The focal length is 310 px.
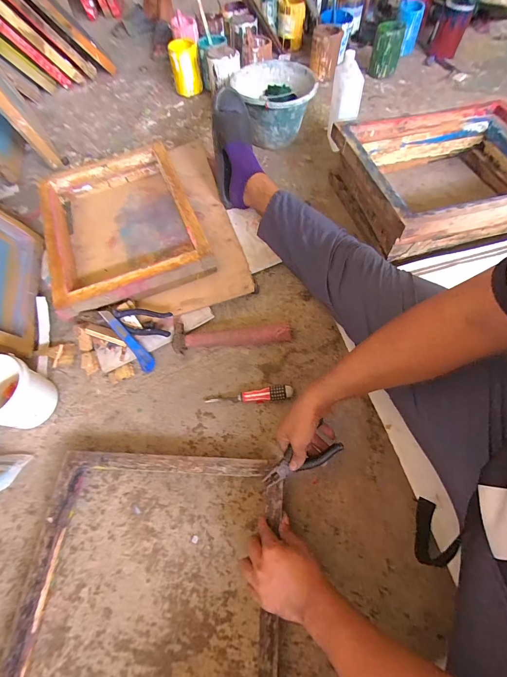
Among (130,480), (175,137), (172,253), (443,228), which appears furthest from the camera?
(175,137)

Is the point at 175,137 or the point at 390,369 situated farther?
the point at 175,137

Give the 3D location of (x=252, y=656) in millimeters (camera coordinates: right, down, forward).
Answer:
(-2, 474, 466)

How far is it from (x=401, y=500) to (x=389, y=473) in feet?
0.15

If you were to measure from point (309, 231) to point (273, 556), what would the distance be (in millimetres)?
592

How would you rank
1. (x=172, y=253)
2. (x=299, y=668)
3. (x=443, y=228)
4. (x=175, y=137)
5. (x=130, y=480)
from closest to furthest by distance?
(x=299, y=668) < (x=130, y=480) < (x=443, y=228) < (x=172, y=253) < (x=175, y=137)

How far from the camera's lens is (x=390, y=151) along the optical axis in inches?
32.67

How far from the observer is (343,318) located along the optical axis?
581 mm

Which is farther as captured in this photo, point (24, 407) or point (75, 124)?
point (75, 124)

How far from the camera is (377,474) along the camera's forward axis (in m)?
0.57

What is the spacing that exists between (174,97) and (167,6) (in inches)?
14.56

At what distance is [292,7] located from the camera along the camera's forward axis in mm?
1121

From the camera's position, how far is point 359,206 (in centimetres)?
78.7

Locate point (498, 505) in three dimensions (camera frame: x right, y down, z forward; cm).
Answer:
(25.2, 17.1, 32.1)

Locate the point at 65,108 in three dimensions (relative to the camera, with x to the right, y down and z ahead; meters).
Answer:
(-0.662, -0.808, 1.102)

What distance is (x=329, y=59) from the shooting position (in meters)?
1.04

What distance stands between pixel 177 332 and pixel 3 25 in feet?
3.81

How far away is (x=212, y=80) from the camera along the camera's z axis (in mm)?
1022

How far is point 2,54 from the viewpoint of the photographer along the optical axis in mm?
1000

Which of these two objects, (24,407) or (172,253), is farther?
(172,253)

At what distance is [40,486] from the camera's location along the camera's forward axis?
0.58 m

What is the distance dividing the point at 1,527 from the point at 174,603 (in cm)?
33.5

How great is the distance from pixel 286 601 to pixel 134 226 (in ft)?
2.79
